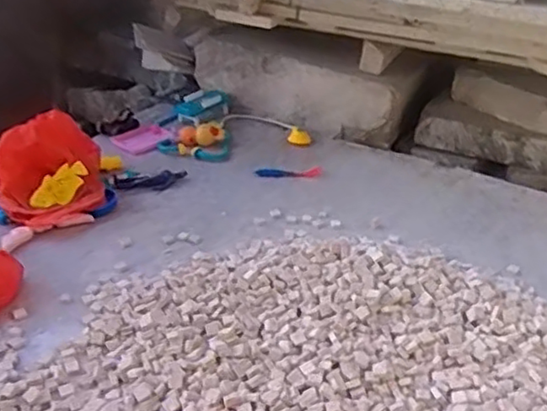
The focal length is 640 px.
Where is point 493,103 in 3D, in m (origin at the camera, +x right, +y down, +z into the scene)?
(0.475, -0.220, 1.379)

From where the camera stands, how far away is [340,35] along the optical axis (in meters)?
1.321

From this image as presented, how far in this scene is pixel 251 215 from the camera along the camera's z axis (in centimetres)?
107.4

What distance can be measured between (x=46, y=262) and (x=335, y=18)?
0.696 m

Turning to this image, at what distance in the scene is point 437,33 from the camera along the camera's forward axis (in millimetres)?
1175

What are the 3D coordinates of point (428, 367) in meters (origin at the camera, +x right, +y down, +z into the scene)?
(0.181, 0.189, 0.740)

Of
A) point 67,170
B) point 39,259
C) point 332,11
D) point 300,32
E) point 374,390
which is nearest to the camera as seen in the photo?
point 374,390

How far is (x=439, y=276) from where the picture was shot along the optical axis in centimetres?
88.1

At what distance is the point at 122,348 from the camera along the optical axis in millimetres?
771

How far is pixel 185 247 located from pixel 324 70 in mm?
540

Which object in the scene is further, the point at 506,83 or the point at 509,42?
the point at 506,83

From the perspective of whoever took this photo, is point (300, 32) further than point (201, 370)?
Yes

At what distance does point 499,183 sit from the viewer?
1252 mm

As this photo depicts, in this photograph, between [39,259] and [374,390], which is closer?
[374,390]

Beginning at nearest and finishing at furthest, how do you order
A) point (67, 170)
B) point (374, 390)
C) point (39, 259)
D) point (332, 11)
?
point (374, 390) < point (39, 259) < point (67, 170) < point (332, 11)

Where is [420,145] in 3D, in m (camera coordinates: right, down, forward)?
(0.320, -0.130, 1.395)

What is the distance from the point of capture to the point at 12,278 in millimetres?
836

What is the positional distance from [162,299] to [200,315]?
2.54 inches

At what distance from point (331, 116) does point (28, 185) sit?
24.90 inches

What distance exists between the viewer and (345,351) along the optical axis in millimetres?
752

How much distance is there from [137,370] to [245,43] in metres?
0.811

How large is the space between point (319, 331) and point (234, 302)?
0.122 m

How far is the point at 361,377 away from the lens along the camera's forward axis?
0.714 metres
